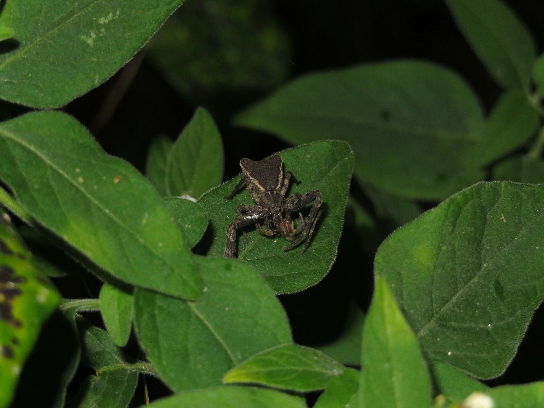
1. From the viewpoint of this shot, is the spider under 4in away?
nope
2. Give the 3D distance separating the spider at <272, 204> and the hairy leaf at <269, 251>. (in inches) Tell me briefly.
The distance is about 0.6in.
3. Order the hairy leaf at <269, 251> and the spot at <255, 342> by distance to the camera: which is closest? Tell me briefly.
Pretty sure it's the spot at <255, 342>.
4. What's the distance to the spot at <219, 226> from the camera position? (in inches) Tell me briefly.
The spot at <219, 226> sits about 5.0in away.
5. Would you say the spot at <105, 38> or the spot at <482, 157> is farther from the camera? Tell me briefly.
The spot at <482, 157>, it's more distant.
6. Length of the straight line joining the spot at <482, 157> and the spot at <105, 38>? (in inches) Tell me briefly.
Around 4.1in, point to point.
7. Q: distance between the spot at <255, 342> and the spot at <219, 226>? (in inches) Tell me briefly.
My estimate is 0.9in.
